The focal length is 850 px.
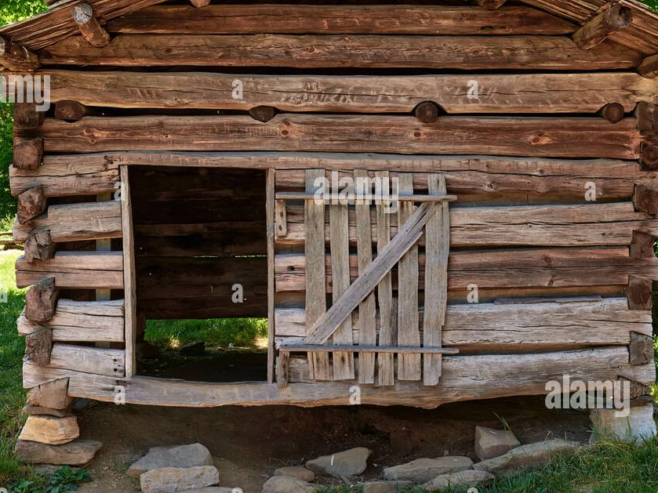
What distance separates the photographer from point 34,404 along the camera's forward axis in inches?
295

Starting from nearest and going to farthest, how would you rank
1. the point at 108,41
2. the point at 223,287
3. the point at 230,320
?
the point at 108,41 → the point at 223,287 → the point at 230,320

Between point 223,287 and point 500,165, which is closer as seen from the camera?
point 500,165

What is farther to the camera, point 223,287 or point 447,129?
point 223,287

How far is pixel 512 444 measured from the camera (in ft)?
24.9

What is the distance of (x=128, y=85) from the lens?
7.20 m

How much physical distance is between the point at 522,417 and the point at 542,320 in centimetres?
137

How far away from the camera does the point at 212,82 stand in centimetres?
719

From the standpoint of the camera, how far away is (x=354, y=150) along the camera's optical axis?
7270 mm

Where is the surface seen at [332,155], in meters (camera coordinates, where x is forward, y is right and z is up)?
(7.25, 0.03, 0.78)

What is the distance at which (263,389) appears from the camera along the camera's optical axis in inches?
288

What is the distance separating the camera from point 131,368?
7.38 metres

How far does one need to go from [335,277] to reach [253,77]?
1.84 meters

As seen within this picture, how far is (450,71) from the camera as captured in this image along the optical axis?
24.4 feet

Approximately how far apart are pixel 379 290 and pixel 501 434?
186 centimetres

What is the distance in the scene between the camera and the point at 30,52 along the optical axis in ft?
23.0

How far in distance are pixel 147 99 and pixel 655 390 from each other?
605 cm

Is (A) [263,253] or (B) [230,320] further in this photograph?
(B) [230,320]

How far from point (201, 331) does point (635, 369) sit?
22.5 feet

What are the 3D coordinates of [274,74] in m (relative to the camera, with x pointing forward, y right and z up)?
(7.31, -0.47, 1.49)

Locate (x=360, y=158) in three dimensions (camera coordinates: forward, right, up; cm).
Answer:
(725, 27, 76)

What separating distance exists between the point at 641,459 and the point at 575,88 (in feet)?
10.5

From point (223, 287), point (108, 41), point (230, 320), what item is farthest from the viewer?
point (230, 320)
